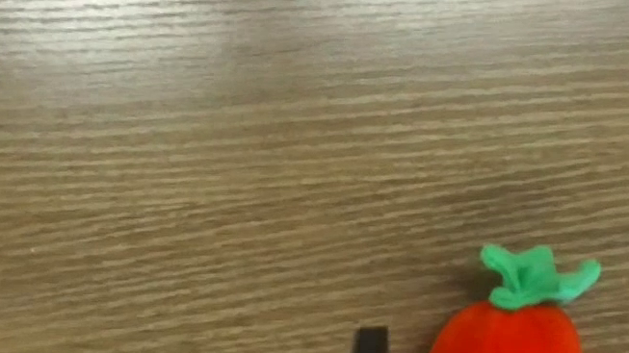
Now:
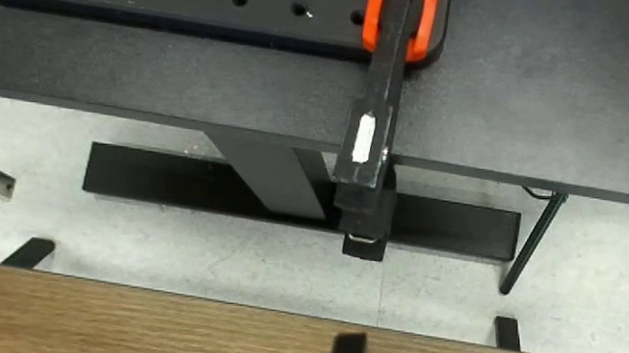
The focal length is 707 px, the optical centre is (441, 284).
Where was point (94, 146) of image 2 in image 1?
out of view
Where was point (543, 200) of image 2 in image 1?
out of view
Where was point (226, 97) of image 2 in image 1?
out of view
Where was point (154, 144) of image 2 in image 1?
out of view
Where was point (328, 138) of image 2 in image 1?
out of view
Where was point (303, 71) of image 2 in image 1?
out of view
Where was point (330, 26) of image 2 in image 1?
out of view
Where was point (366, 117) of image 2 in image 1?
out of view
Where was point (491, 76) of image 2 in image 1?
out of view
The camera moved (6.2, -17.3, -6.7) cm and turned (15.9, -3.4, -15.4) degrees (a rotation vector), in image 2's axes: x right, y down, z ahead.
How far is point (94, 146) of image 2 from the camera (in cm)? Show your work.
Match in image 1: out of view, so can't triangulate
Depth ≈ 102.1 cm
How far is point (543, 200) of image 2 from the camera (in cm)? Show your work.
Match in image 1: out of view, so can't triangulate
Depth ≈ 105.9 cm
